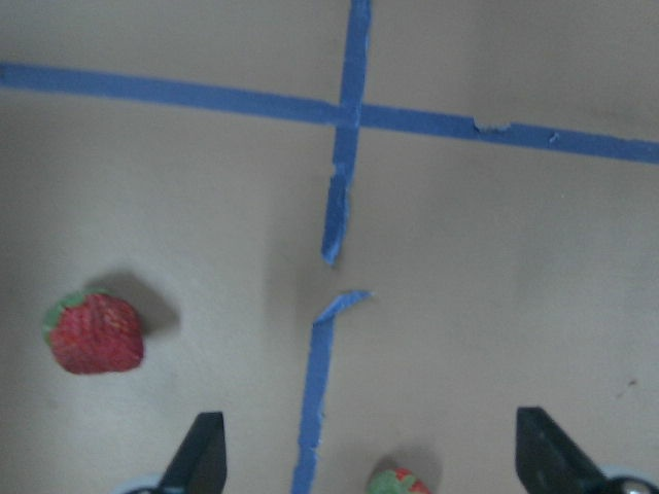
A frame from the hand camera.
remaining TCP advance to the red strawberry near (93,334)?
1.1 cm
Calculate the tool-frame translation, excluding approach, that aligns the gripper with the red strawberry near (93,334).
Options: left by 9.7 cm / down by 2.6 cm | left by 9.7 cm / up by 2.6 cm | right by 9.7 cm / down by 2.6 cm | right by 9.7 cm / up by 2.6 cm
left by 9.7 cm / up by 2.6 cm
